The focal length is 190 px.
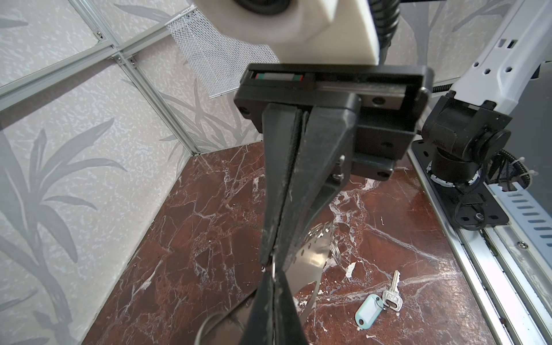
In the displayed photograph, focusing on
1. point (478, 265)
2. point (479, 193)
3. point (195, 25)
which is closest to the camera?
point (478, 265)

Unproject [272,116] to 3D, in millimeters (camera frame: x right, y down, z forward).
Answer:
(-2, -28, 105)

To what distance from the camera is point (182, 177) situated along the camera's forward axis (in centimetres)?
69.8

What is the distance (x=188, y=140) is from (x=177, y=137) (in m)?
0.042

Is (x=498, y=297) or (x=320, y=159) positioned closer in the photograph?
(x=320, y=159)

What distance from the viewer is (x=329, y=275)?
13.07 inches

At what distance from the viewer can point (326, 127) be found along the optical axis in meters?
0.093

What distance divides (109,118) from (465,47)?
982 mm

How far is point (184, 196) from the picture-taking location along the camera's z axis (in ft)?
2.033

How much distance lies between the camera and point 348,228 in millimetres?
373

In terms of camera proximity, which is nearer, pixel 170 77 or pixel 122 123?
pixel 122 123

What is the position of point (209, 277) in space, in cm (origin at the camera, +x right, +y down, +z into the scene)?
(-13.8, 20.7, 40.5)

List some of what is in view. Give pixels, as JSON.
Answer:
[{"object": "keyring", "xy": [369, 312]}]

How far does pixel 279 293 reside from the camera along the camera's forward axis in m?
0.076

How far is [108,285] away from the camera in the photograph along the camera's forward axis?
0.491 m

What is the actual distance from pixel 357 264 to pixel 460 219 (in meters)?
0.176

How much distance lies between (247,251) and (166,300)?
0.194 metres

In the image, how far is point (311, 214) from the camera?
0.387ft
